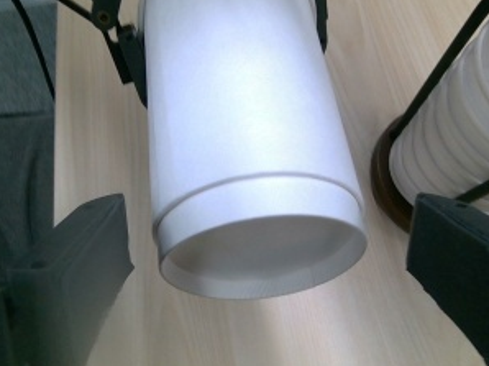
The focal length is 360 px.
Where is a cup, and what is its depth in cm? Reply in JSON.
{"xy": [250, 158], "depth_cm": 9.1}
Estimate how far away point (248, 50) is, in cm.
10.5
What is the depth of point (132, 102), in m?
0.282
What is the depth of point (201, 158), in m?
0.094
